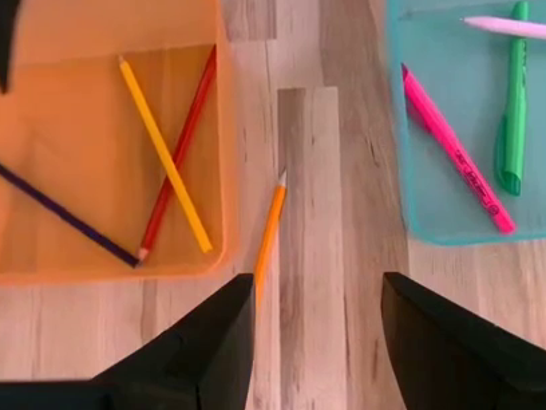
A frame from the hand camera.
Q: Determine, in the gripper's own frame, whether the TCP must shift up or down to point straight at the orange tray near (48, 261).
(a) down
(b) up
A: (a) down
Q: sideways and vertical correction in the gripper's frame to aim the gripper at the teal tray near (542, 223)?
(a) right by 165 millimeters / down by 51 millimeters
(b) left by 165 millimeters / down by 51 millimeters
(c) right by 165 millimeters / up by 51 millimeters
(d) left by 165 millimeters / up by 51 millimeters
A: (a) right by 165 millimeters / down by 51 millimeters
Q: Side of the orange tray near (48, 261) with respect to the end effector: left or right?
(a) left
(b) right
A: (a) left
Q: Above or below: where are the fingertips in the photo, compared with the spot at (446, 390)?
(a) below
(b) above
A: (b) above
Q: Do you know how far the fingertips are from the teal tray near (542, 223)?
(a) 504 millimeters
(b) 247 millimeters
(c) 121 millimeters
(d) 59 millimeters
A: (b) 247 millimeters
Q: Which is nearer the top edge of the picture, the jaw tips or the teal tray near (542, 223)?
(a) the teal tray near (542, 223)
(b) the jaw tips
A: (a) the teal tray near (542, 223)
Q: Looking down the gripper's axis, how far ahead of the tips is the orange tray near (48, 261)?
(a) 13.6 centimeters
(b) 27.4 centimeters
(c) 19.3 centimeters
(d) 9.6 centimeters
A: (c) 19.3 centimeters
